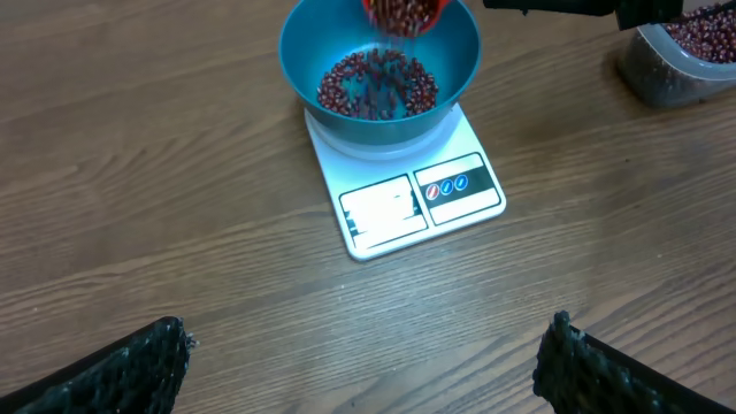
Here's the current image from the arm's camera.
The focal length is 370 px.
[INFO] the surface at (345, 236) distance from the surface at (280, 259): 6.5 centimetres
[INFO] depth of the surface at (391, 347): 30.9 centimetres
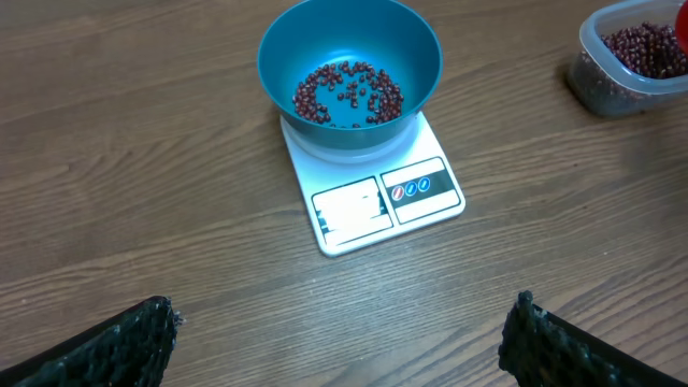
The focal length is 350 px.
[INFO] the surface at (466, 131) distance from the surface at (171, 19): 42.8 centimetres
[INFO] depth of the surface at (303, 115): 35.8 centimetres
